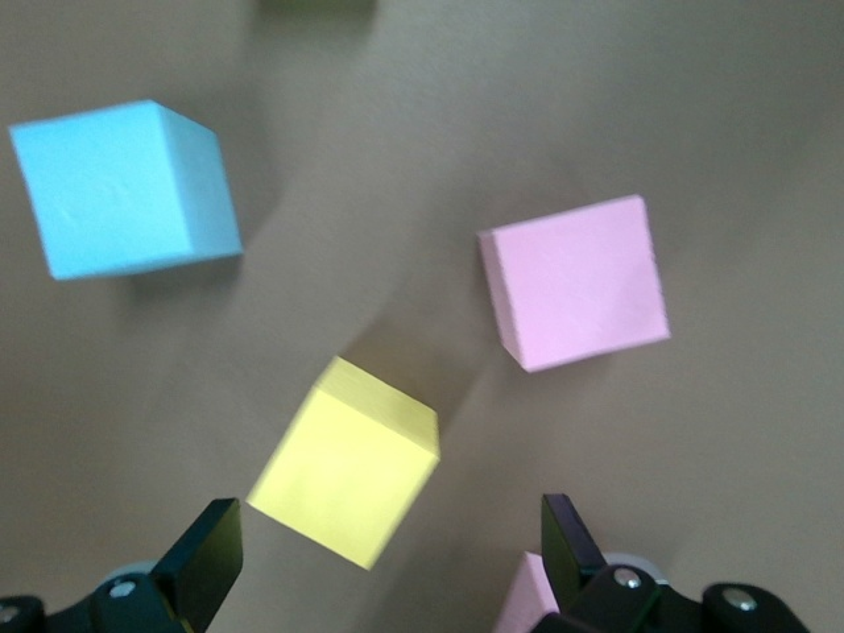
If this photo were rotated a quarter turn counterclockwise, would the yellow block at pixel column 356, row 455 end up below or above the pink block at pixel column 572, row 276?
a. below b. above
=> a.
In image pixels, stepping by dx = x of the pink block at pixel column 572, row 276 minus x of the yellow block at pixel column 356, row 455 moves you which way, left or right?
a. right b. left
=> a.
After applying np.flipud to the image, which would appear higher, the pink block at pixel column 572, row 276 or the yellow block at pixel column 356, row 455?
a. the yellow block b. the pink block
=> a.
